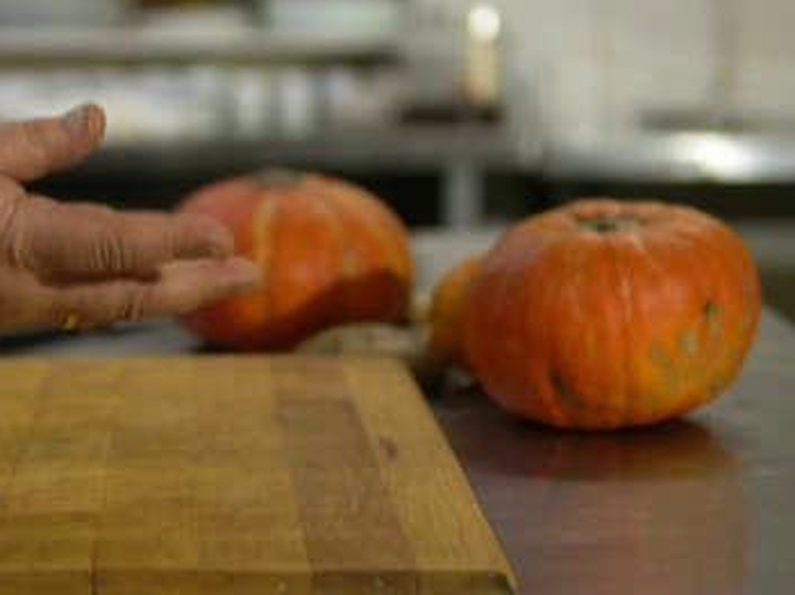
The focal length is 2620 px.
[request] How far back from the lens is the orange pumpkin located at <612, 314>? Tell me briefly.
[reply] 1.6 m.
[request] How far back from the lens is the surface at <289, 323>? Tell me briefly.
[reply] 1.8 m.
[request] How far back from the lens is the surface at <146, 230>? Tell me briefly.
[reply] 1.4 m.
